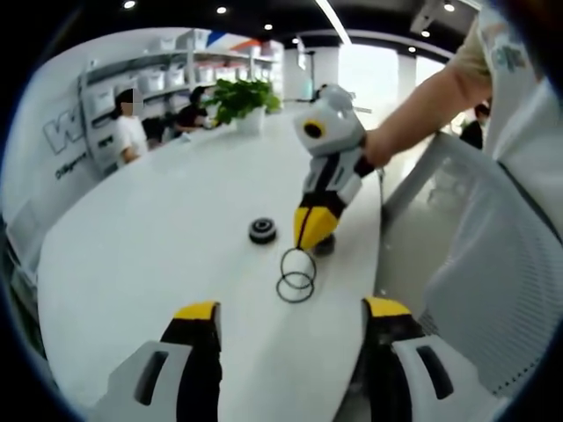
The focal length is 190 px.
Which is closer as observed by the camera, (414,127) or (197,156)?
(414,127)

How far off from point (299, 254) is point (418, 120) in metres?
0.270

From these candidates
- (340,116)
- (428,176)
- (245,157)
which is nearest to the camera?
(340,116)

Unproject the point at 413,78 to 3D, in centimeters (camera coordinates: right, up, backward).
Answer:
(339.9, 372.4, -314.5)

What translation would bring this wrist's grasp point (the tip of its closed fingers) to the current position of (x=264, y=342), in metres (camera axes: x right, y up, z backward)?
(-0.027, -0.072, -0.045)

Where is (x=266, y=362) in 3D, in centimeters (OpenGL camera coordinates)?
(-2.0, -14.5, -14.2)

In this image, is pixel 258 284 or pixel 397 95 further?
pixel 397 95

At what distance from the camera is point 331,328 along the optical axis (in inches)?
6.71

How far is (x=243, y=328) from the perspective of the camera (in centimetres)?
17.3

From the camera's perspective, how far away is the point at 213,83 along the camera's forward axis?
6.946 ft

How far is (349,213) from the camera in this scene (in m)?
0.322

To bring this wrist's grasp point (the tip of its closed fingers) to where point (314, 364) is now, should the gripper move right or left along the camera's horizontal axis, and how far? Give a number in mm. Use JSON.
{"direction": "right", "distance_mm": 23}

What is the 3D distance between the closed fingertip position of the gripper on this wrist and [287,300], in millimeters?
92

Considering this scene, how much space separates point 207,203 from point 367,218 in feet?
1.028

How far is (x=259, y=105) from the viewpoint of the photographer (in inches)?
29.60

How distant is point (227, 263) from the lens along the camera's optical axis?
0.799 feet

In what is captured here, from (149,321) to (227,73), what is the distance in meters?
3.414

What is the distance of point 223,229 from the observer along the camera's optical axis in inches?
11.72

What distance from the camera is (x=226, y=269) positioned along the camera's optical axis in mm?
236

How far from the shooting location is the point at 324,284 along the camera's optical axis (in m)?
0.215

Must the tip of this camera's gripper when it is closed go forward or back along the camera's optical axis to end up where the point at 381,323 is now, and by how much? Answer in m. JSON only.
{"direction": "back", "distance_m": 0.045}

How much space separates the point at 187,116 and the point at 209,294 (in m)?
1.921

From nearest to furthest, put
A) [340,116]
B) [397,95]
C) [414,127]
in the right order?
[340,116] → [414,127] → [397,95]

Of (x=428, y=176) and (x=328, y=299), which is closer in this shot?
(x=328, y=299)

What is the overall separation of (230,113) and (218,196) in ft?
1.885

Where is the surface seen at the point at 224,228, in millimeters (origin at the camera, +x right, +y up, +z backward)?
(-106, -20, -302)

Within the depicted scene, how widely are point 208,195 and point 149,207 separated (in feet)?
0.544
